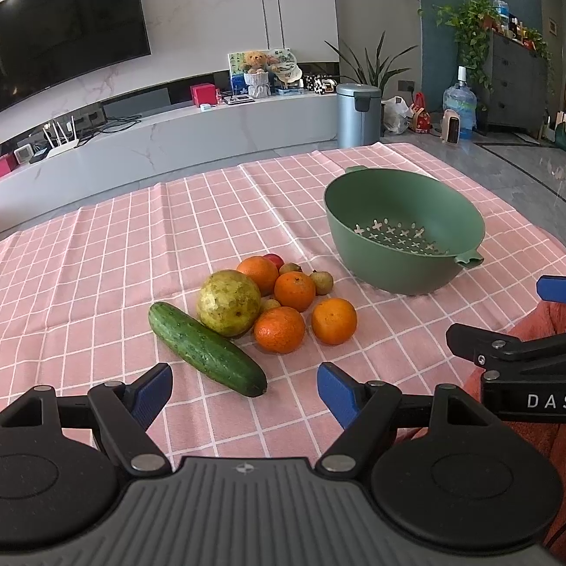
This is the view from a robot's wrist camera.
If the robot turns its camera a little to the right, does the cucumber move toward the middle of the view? No.
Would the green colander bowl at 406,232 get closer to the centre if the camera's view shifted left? No.
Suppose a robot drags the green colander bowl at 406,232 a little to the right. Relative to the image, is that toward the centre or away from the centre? Away from the centre.
